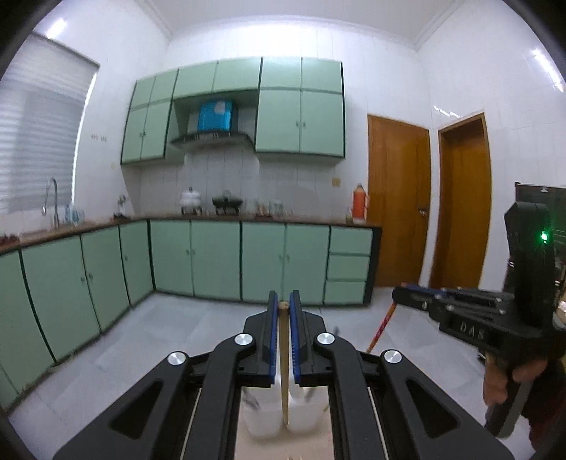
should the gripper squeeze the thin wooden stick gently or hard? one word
Gently
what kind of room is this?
It's a kitchen with green cabinets and white tiled walls.
How long would a straight line from the spot at (256,283) to the spot at (438,199) be (feet)? Roughly is fine. Answer in a sentence.
The distance from the spot at (256,283) to the spot at (438,199) is 7 ft.
Estimate, in the real 3D scene, the distance from the spot at (383,122) to the white holder at (263,419). Give it in feet. Roughly is fine. Answer in a sentence.
The spot at (383,122) and the white holder at (263,419) are 9 ft apart.
Can you tell if the white holder at (263,419) is closer to the camera than the spot at (208,282)?
yep
How far does the spot at (383,122) lie from the point of view of this shot (feet)? Roughly is fine. Answer in a sentence.
From the look of it, the spot at (383,122) is 7 ft from the camera.
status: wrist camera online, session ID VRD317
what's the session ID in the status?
VRD317
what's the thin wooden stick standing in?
The stick is standing in a white holder.
